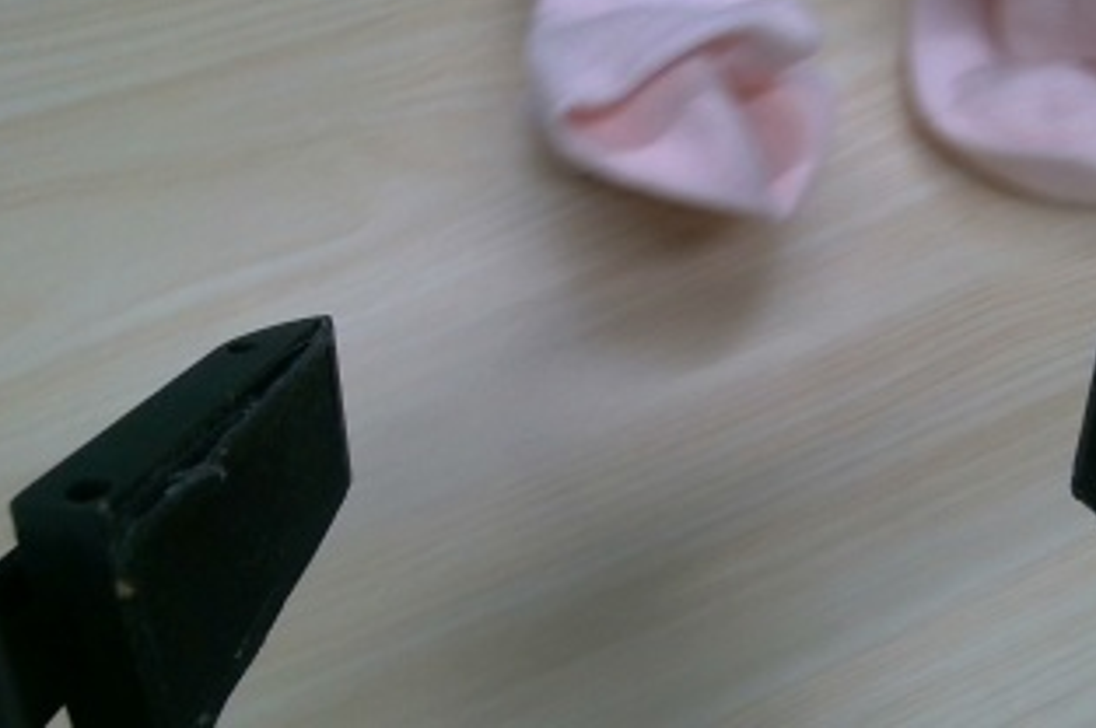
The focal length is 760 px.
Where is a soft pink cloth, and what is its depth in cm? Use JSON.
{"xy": [681, 89], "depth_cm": 13.5}
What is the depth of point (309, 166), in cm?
18.1
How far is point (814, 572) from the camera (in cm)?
15.1
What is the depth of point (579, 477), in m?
0.16
